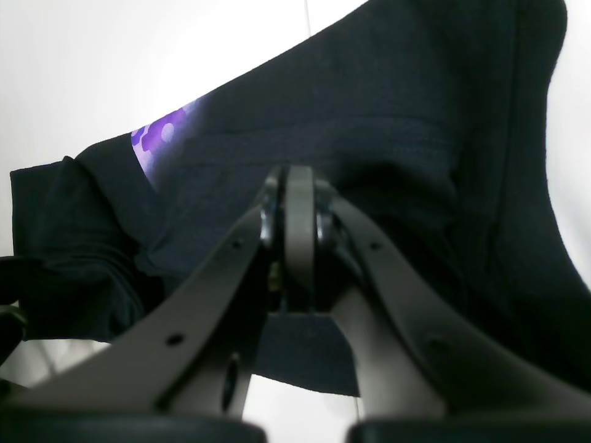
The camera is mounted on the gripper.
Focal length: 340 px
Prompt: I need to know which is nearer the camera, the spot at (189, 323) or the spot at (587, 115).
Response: The spot at (189, 323) is nearer the lens.

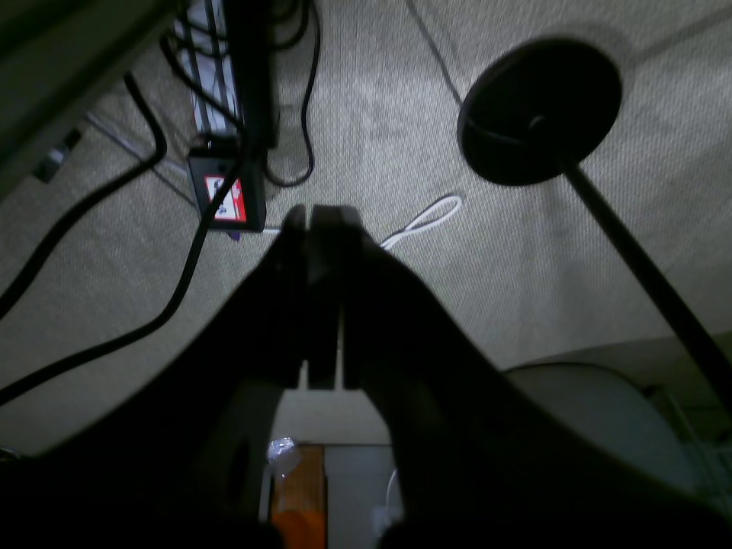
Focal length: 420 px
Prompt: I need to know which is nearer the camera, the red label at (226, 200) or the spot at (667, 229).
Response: The red label at (226, 200) is nearer the lens.

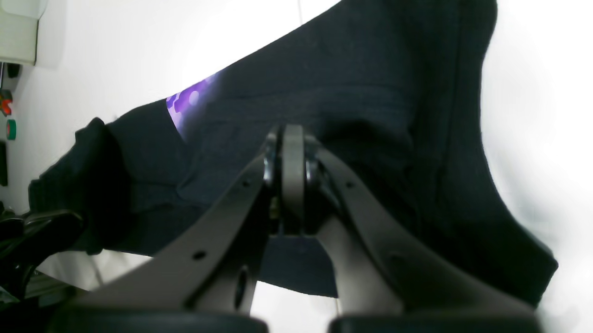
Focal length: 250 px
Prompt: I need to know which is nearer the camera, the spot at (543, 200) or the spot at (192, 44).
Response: The spot at (543, 200) is nearer the lens.

